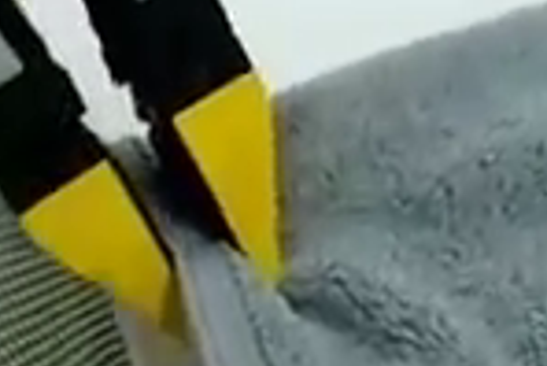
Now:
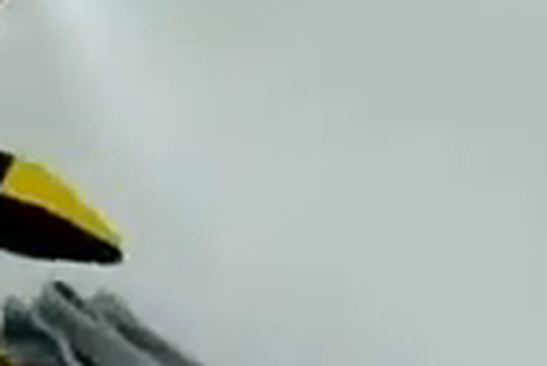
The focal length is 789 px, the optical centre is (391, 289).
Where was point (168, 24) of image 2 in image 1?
out of view
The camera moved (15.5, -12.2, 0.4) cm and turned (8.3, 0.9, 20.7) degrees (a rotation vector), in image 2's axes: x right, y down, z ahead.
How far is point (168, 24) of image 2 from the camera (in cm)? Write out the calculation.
Same point in image 1: out of view, so can't triangulate
Estimated depth ~ 44.4 cm
